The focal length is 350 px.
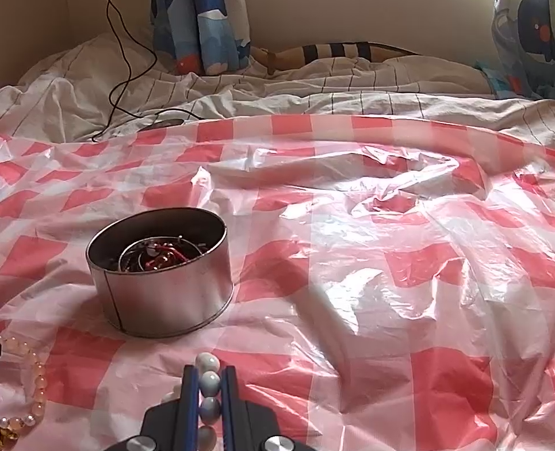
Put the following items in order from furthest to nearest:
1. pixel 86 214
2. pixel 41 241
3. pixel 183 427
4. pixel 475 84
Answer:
pixel 475 84
pixel 86 214
pixel 41 241
pixel 183 427

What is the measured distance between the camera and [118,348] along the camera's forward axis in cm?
18.5

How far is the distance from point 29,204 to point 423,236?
0.43 m

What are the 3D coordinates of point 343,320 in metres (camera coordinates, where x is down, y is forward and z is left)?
(0.053, 0.199, -0.039)

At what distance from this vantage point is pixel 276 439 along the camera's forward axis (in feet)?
0.23

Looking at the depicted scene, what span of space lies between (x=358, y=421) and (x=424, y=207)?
9.98 inches

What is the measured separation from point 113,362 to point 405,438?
0.16 m

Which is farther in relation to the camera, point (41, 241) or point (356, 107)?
point (356, 107)

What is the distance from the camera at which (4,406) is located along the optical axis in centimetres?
14.8

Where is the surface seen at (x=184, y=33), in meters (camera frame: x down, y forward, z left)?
(-0.491, 0.770, 0.202)

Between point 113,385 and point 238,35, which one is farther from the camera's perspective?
point 238,35

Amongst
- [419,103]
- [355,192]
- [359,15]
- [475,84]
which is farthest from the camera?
[359,15]

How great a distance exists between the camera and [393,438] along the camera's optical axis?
13.9 centimetres

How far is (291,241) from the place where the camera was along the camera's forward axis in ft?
0.91

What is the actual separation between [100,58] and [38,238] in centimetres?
64.4

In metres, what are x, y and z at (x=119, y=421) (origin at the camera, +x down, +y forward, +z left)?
(0.098, 0.146, 0.078)

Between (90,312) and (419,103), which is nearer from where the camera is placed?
(90,312)

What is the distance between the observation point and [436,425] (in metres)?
0.14

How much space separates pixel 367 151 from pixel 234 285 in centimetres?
27.0

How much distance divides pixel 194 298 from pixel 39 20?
1.17m

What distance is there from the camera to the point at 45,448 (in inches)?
5.13

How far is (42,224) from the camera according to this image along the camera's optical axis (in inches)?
11.78

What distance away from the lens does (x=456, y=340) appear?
6.94 inches
